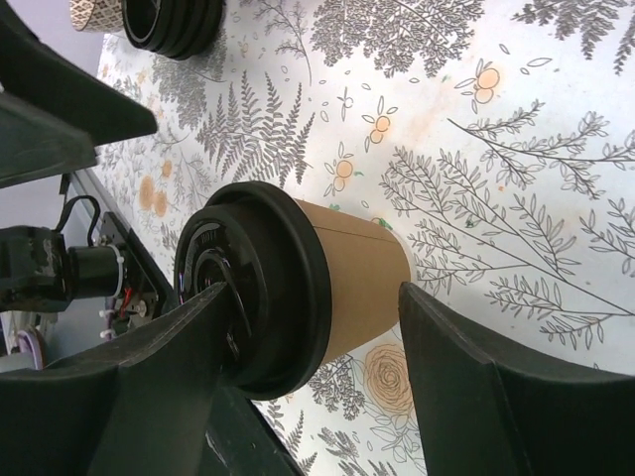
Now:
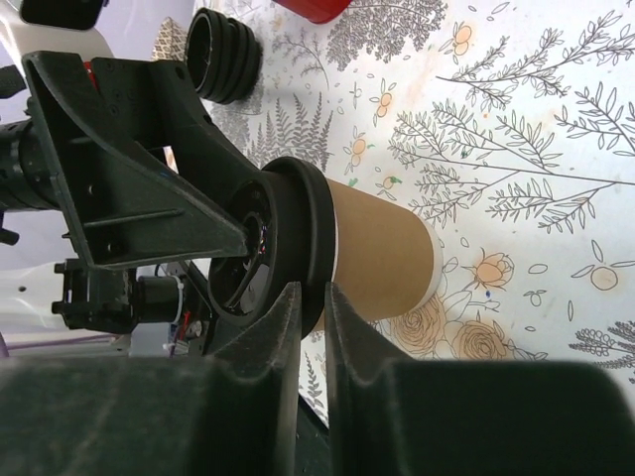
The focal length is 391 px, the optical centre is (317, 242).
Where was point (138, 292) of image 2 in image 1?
[70, 266]
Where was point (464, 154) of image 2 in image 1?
[470, 223]
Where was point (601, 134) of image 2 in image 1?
[628, 258]
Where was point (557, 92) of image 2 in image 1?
[588, 192]
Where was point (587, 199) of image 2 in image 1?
[598, 321]
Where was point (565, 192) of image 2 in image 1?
[575, 305]
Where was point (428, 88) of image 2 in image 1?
[436, 129]
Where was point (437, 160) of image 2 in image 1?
[436, 218]
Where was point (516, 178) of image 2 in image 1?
[524, 271]
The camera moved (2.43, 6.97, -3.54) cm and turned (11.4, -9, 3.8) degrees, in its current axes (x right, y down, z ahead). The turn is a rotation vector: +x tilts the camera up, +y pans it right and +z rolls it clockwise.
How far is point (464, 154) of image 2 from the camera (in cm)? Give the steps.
Same point in image 1: (470, 223)
Lens distortion: small
Corrected for the turn = (470, 223) rotated by (-11.4, 9, -3.8) degrees = (549, 290)
Parallax in y = 290 - 154 = 136 px
Pixels from centre = 290 - 242 = 48 px
Depth = (focal length * move down - pixels from centre * move ahead) / parallax = (391 * 6.97 - 48 * (-3.54)) / 136 = (2725.27 - (-169.92)) / 136 = 2895.19 / 136 = 21.3 cm
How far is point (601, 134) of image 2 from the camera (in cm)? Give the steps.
Same point in image 1: (628, 258)
Lens distortion: small
Corrected for the turn = (628, 258) rotated by (-11.4, 9, -3.8) degrees = (757, 320)
Parallax in y = 320 - 134 = 186 px
Pixels from centre = 320 - 242 = 78 px
Depth = (focal length * move down - pixels from centre * move ahead) / parallax = (391 * 6.97 - 78 * (-3.54)) / 186 = (2725.27 - (-276.12)) / 186 = 3001.39 / 186 = 16.1 cm
